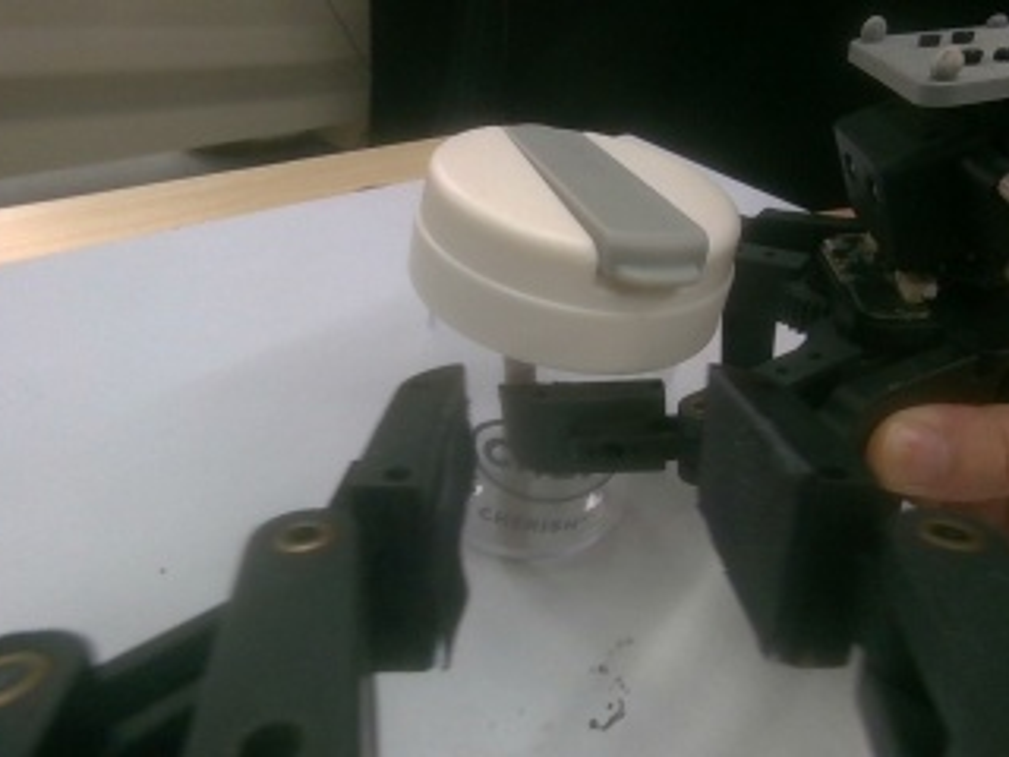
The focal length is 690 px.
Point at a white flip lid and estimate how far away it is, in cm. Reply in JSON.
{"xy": [578, 228], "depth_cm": 14.6}
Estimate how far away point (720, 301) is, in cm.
16.5
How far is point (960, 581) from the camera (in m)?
0.061
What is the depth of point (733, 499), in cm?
9.2
